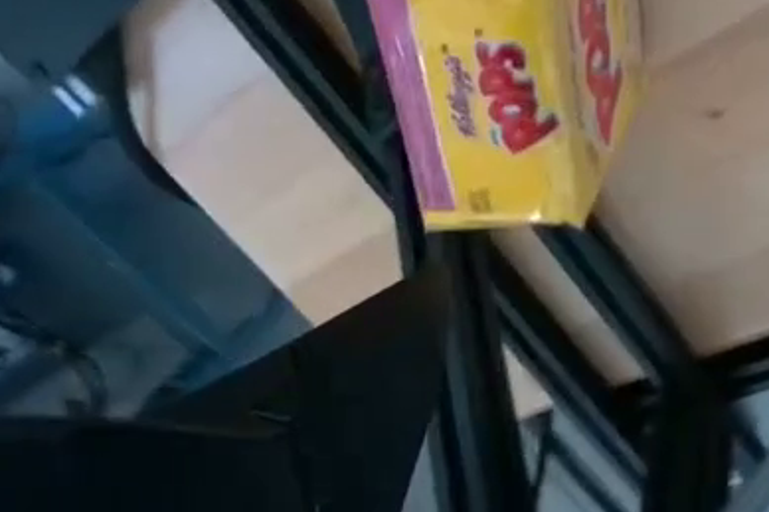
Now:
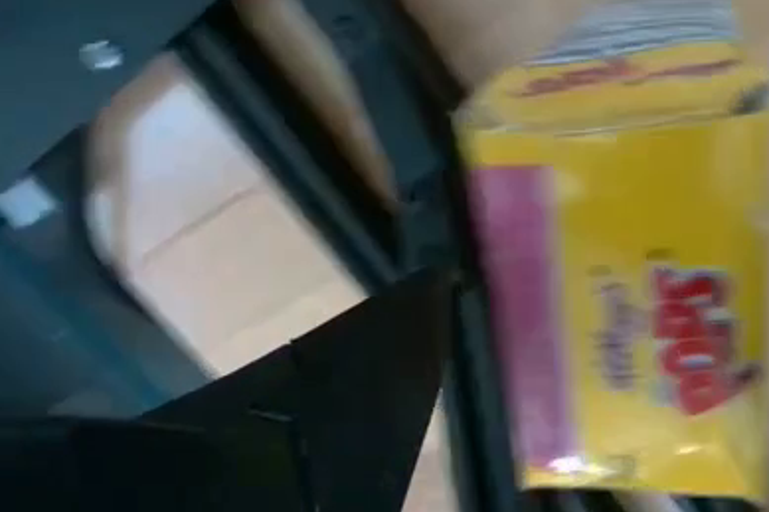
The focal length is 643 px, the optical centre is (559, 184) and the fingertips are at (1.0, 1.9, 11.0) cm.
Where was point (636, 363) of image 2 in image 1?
[475, 116]
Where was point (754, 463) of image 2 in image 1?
[565, 194]
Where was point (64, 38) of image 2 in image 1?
out of view
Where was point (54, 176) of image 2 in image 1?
[100, 74]
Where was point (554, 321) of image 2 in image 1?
[421, 89]
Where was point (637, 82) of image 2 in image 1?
out of view
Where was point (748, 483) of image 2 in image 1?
[562, 209]
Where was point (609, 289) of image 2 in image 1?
[451, 62]
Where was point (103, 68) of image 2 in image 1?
out of view
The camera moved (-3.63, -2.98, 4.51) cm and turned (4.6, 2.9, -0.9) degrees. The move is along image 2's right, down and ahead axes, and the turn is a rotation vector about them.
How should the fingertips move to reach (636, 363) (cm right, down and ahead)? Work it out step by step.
In image 1: (475, 116)
Lens distortion: small
Without the rotation = (475, 116) rotated by (-4.6, -2.9, 0.9) degrees = (443, 166)
Shift in y = 166 - 363 = -197 px
Pixels from centre = 166 - 184 = -18 px
Depth = (focal length * move down - pixels from centre * move ahead) / shift = (643 * (-2.98) - (-18) * 4.51) / (-197) = (-1916.14 - (-81.18)) / (-197) = -1834.96 / (-197) = 9.3 cm
Right of the camera = (x - centre x) * depth / focal length = (636 - 559) * 9.3 / 643 = 1.1 cm
Down from the camera = (y - centre y) * depth / focal length = (363 - 184) * 9.3 / 643 = 2.6 cm
From the fingertips = (right, down, depth) - fingertips = (1.1, 2.6, 9.3) - (1.0, 1.9, 11.0) = (0.1, 0.7, -1.7) cm
Would closing now pinch that exact spot? yes
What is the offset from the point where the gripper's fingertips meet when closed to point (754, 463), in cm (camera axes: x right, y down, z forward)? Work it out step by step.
In image 1: (565, 194)
Lens distortion: small
Without the rotation = (565, 194) rotated by (-4.6, -2.9, 0.9) degrees = (532, 246)
Shift in x = 532 - 754 = -222 px
Pixels from centre = 532 - 559 = -27 px
Depth = (focal length * move right - pixels from centre * move ahead) / shift = (643 * (-3.63) - (-27) * 4.51) / (-222) = (-2334.09 - (-121.77)) / (-222) = -2212.32 / (-222) = 10.0 cm
Right of the camera = (x - centre x) * depth / focal length = (754 - 559) * 10.0 / 643 = 3.0 cm
Down from the camera = (y - centre y) * depth / focal length = (463 - 184) * 10.0 / 643 = 4.3 cm
From the fingertips = (right, down, depth) - fingertips = (3.0, 4.3, 10.0) - (1.0, 1.9, 11.0) = (2.0, 2.4, -1.0) cm
Would closing now pinch that exact spot? no
